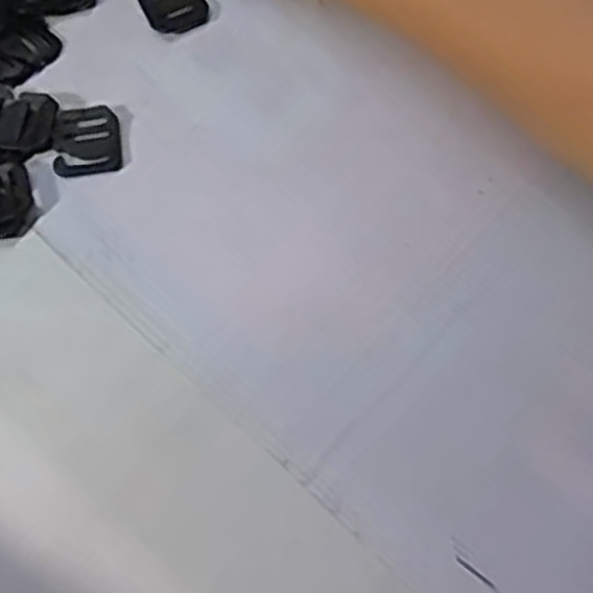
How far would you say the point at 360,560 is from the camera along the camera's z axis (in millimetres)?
298

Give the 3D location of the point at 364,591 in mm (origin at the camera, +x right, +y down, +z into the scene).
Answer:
(26, 109, 294)

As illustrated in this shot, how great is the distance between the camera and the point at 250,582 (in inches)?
11.71

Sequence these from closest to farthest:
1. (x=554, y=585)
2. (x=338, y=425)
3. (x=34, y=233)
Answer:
1. (x=554, y=585)
2. (x=338, y=425)
3. (x=34, y=233)

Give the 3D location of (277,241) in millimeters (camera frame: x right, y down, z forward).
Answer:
(-8, -25, 356)

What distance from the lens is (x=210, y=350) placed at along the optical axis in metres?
0.335

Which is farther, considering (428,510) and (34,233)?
(34,233)

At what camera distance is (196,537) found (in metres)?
0.304

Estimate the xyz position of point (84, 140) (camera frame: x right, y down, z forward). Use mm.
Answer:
(-99, -73, 376)

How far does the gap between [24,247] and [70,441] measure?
0.307ft

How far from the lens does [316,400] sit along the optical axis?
12.83 inches

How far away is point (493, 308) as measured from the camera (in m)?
0.337

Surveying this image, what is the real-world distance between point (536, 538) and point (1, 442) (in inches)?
8.37

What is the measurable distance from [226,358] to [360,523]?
0.285 ft

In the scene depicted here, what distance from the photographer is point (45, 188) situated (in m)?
0.370

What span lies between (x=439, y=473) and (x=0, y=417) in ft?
0.583

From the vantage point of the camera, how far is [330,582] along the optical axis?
29.6 cm

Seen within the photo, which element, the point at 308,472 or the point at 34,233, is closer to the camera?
the point at 308,472

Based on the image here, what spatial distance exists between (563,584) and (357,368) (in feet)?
0.374

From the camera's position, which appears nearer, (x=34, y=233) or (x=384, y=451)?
(x=384, y=451)

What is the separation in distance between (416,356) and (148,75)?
0.628 feet

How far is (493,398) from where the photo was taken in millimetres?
323

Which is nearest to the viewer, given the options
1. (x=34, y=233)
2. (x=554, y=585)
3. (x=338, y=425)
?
(x=554, y=585)
